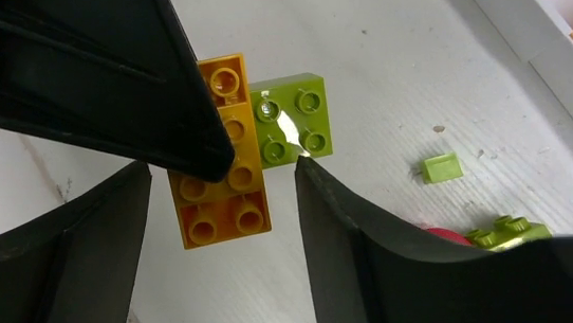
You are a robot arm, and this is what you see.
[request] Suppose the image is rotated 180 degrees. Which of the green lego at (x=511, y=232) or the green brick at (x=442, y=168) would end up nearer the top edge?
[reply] The green lego
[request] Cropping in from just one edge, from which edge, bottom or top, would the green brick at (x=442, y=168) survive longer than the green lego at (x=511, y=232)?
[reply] Bottom
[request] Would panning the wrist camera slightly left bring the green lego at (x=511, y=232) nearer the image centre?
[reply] No
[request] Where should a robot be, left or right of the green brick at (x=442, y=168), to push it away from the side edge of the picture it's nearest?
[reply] Right
